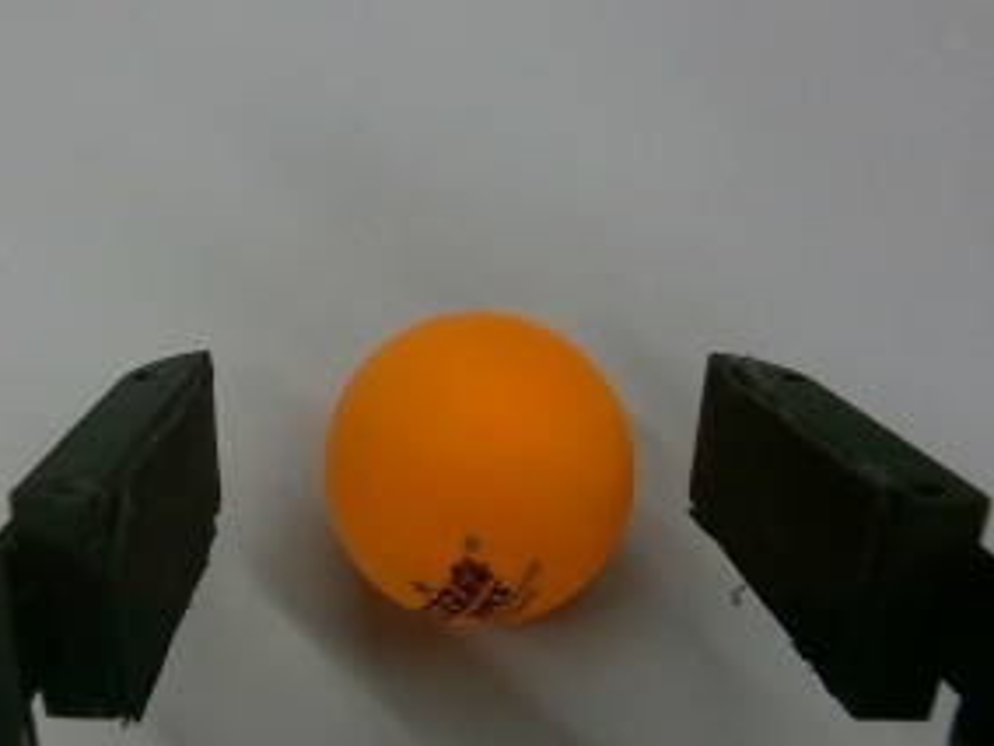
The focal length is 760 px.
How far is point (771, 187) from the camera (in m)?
0.144
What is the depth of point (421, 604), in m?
0.089
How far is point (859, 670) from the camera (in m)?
0.069
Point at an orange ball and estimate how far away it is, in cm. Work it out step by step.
Pixel: (477, 464)
Endpoints: (323, 469), (635, 469)
Size in pixels = 635 − 323 = 312 px
True size ≈ 3.7 cm
Distance from the camera = focal length × true size / size in pixels = 760 × 3.7 / 312 = 9.0 cm
